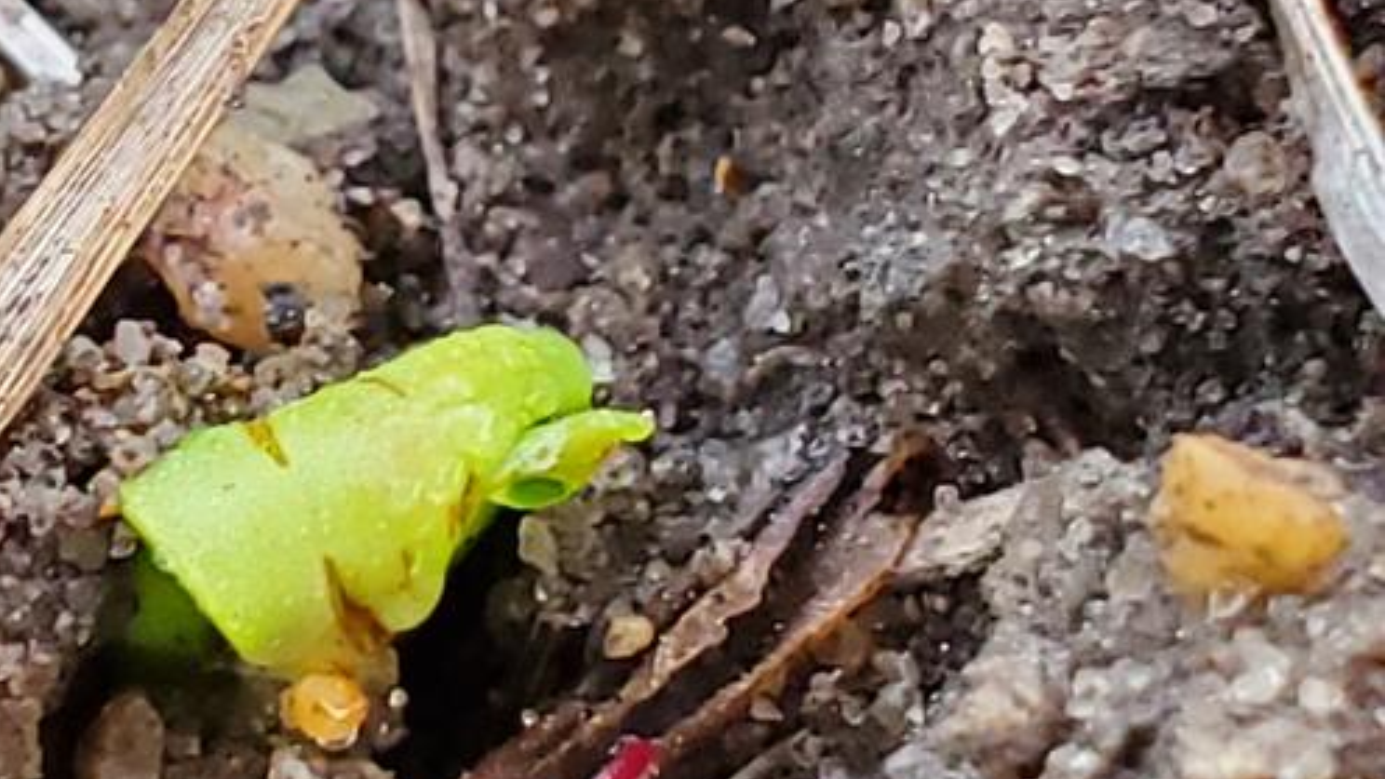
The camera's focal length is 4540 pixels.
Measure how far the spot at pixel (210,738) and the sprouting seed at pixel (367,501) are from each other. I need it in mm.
I get 10 mm.
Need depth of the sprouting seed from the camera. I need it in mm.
It's 134 mm away.
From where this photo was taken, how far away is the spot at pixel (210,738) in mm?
Maybe 138 mm.
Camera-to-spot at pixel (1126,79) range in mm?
The camera is 138 mm from the spot at pixel (1126,79).
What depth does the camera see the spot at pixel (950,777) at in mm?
Looks like 129 mm.
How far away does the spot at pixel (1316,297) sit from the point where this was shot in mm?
The depth is 134 mm.
